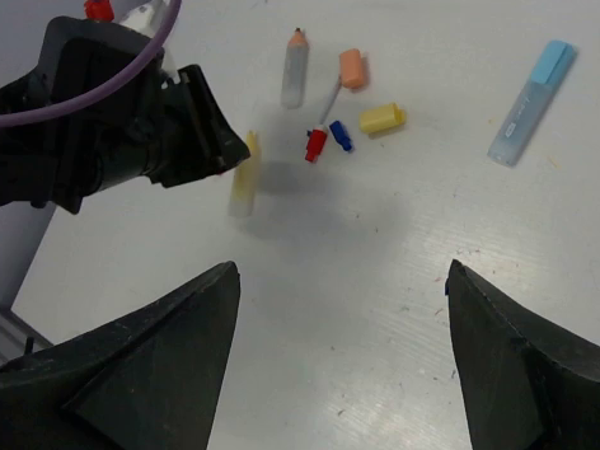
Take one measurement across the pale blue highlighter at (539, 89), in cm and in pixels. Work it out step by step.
Physical size ~ 11.5 cm
Endpoints: (499, 162), (565, 43)
Size in the image = sqrt((565 - 499)**2 + (162 - 43)**2) = 136 px
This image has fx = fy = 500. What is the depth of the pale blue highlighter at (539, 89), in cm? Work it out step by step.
Distance from the camera = focal length * physical size / size in the image = 500 * 11.5 / 136 = 42.3 cm
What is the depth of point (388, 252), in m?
0.463
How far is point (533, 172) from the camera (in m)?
0.421
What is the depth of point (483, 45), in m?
0.478
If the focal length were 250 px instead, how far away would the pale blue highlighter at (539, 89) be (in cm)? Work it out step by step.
Distance from the camera = focal length * physical size / size in the image = 250 * 11.5 / 136 = 21.1 cm
